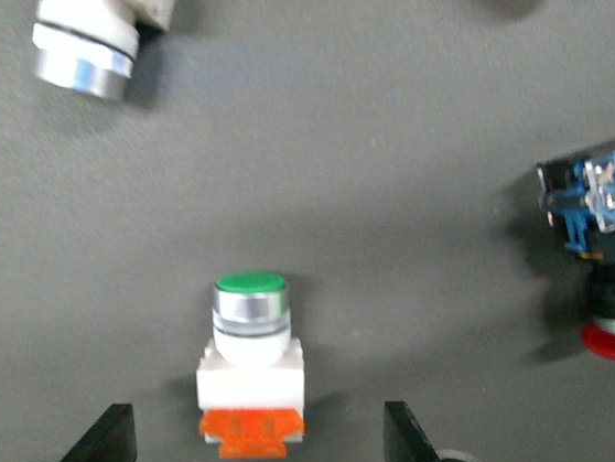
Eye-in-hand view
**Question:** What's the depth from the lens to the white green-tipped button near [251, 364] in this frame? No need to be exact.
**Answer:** 6in

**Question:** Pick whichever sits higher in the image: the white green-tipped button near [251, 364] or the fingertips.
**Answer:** the white green-tipped button near [251, 364]

